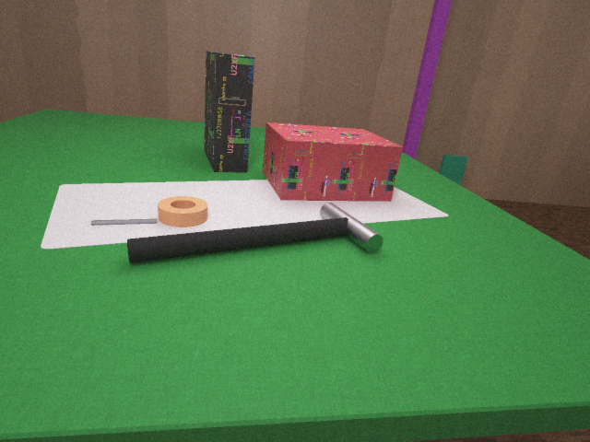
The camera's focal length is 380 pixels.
(1) Estimate the distance from the camera to the surface at [347, 216]. Report lengths in meters. Round it. Reply in plain English.
Solution: That's 0.51 meters.
(2) In terms of depth, which comes first from the camera: the box at [228, 110] or the hammer at [256, 237]? Reply in plain English.
Solution: The hammer, it seems.
(3) Compare the surface at [34, 353] with the surface at [432, 17]: which one is closer to the camera? Reply in plain English.
Solution: I'd say the surface at [34, 353].
(4) Please tell me the depth of the surface at [418, 139] as seen from the camera. Report lengths in meters. Round it. Reply in plain English.
Solution: I'd estimate 2.24 meters.
(5) Does the camera see the surface at [256, 236] from a shorter distance than the surface at [257, 111]? (Y/N)
Solution: Y
(6) Check: the surface at [377, 145] nearer than 1.1 meters to camera? (Y/N)
Solution: Y
